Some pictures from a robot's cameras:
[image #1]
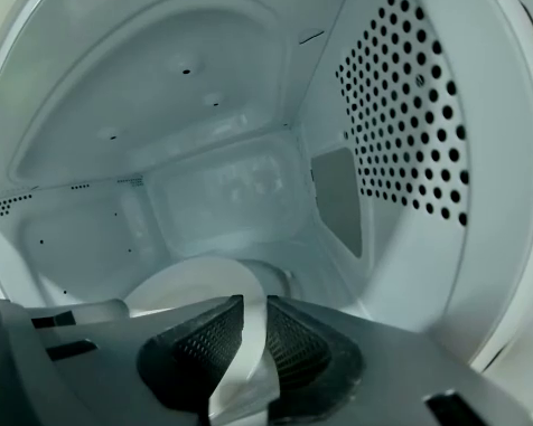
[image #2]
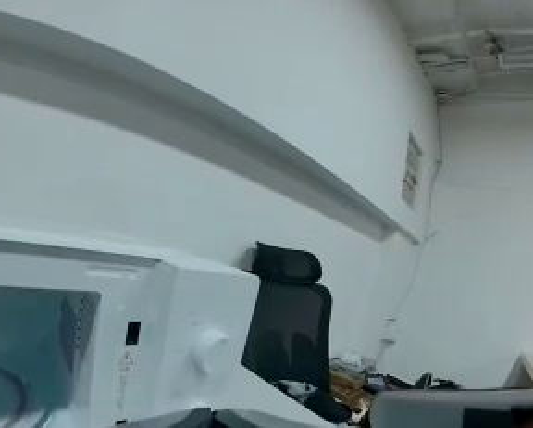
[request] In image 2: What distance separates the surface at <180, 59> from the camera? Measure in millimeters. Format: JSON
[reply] {"answer_mm": 801}
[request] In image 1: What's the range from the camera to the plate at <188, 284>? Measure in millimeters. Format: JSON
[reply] {"answer_mm": 140}
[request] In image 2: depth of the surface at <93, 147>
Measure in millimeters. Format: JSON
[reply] {"answer_mm": 750}
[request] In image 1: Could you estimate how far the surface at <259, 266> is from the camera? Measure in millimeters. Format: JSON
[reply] {"answer_mm": 218}
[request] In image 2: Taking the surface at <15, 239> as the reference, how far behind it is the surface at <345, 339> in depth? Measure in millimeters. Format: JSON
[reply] {"answer_mm": 1908}
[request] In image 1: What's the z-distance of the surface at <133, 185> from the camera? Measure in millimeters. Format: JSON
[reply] {"answer_mm": 248}
